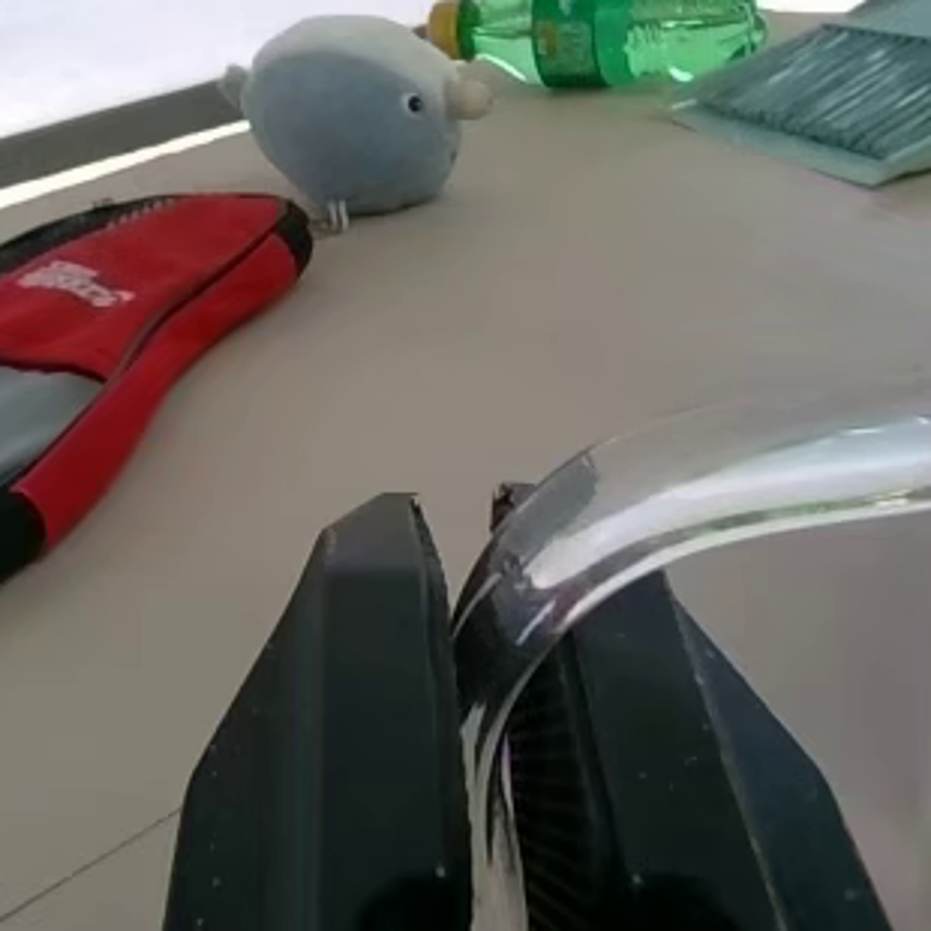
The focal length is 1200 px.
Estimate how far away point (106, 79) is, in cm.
71.1
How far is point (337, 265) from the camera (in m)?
0.401
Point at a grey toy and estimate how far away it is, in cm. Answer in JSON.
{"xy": [352, 106], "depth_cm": 41.9}
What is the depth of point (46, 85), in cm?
69.3
